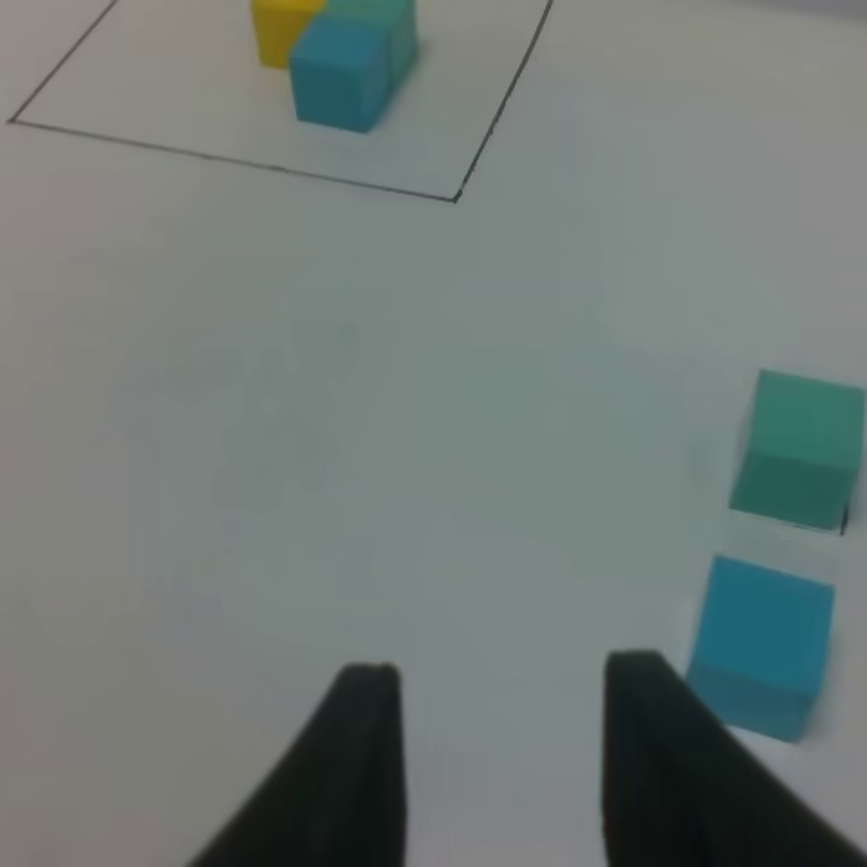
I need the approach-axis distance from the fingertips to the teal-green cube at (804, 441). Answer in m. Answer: around 0.253 m
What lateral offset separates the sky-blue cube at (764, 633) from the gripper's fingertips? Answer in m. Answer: right 0.098 m
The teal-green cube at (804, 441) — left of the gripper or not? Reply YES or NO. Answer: NO
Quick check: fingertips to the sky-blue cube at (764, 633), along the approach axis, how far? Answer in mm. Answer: around 188 mm
